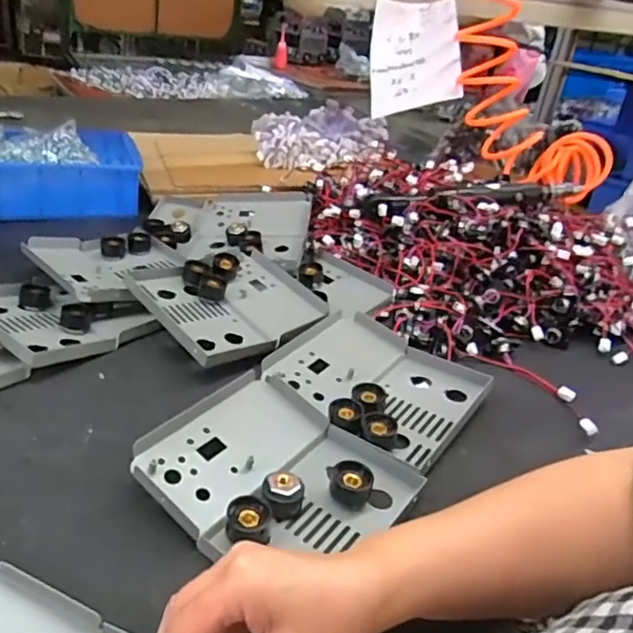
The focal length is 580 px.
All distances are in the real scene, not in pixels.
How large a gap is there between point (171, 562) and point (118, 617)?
0.05 metres

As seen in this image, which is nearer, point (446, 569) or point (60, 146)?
point (446, 569)

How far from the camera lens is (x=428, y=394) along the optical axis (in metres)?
0.56

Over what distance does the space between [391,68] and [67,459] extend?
82.4 cm

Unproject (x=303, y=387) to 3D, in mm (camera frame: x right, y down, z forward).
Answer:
(-13, 66, 537)

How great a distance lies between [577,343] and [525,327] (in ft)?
0.20

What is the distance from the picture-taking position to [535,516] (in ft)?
1.09

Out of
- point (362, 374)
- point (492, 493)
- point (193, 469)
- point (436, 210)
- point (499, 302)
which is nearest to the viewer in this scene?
point (492, 493)

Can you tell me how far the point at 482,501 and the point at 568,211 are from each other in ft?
2.15

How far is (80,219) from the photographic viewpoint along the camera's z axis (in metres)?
0.84

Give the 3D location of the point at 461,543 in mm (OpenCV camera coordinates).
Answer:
(76, 120, 317)

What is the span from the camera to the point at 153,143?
1133 mm

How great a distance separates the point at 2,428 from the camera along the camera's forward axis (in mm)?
442

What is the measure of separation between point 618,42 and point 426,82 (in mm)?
869

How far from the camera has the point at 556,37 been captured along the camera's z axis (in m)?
1.35

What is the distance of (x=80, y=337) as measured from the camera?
0.57 meters

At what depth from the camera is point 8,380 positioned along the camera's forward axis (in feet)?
1.60

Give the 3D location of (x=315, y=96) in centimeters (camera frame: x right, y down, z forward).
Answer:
(-0.7, -81.6, 213.5)

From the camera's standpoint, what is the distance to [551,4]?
4.110 ft

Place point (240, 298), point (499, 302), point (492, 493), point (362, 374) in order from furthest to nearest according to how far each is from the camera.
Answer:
point (499, 302) → point (240, 298) → point (362, 374) → point (492, 493)

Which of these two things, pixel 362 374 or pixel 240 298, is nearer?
pixel 362 374

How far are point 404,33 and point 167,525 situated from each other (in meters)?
0.91

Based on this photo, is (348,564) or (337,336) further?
(337,336)
